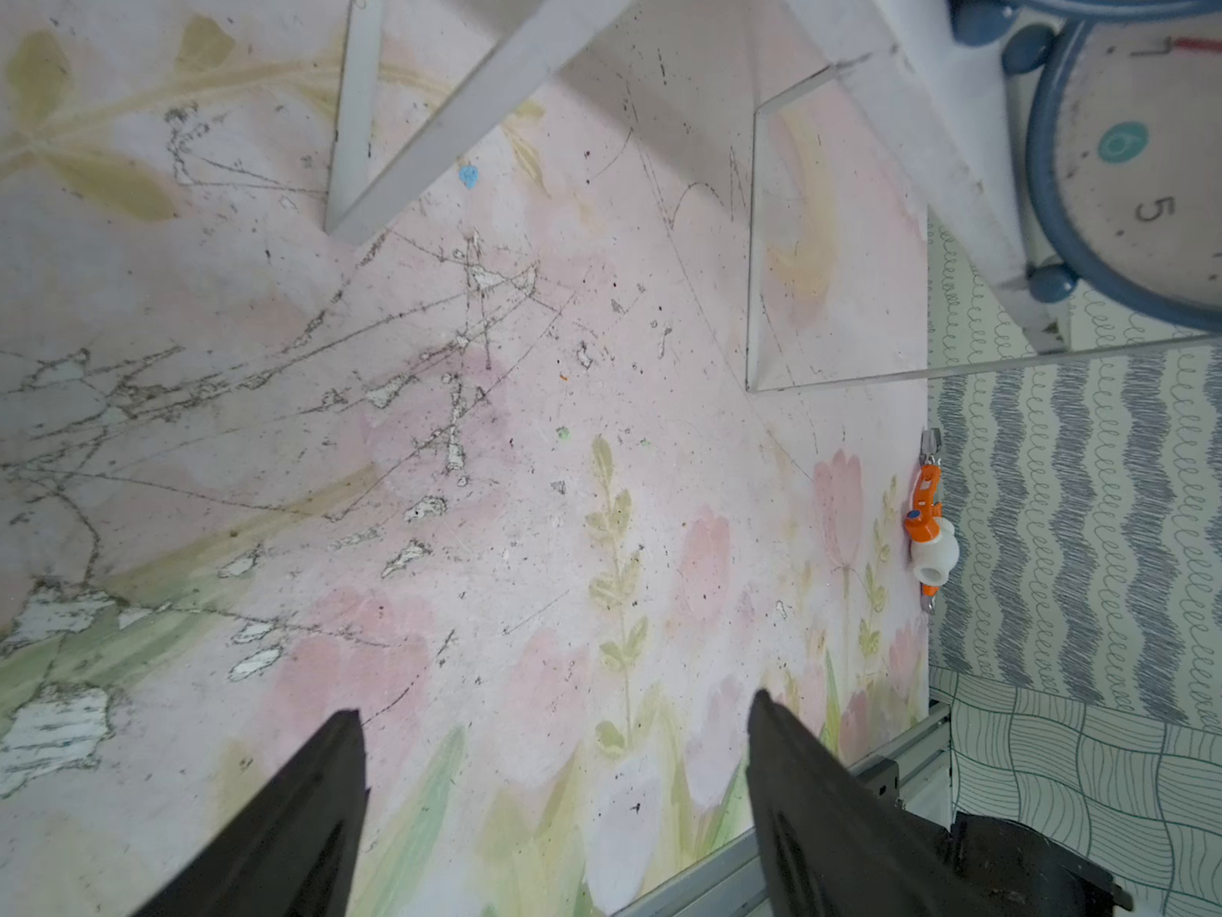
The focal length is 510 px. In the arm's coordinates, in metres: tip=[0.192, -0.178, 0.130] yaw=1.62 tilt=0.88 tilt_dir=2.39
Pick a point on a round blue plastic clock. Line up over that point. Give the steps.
Round blue plastic clock: pixel (1137, 166)
Where the gripper would land: (345, 622)
Error right in the image ≈ 0.156 m
Error up in the image ≈ 0.130 m
Image right, in the arm's axes = (cos(yaw), sin(yaw)) = (cos(1.62), sin(1.62)) = (-0.049, 0.999)
Image up, in the arm's axes = (-sin(yaw), cos(yaw)) = (-0.999, -0.049)
Move = error right · image right + error up · image up = 0.156 · (-0.049, 0.999) + 0.130 · (-0.999, -0.049) = (-0.138, 0.149) m
New position = tip + move = (0.192, -0.178) + (-0.138, 0.149) = (0.054, -0.029) m
Distance to move = √((-0.138)² + 0.149²) = 0.203 m
Already lined up (within 0.02 m)? 0.203 ≥ 0.02, so no
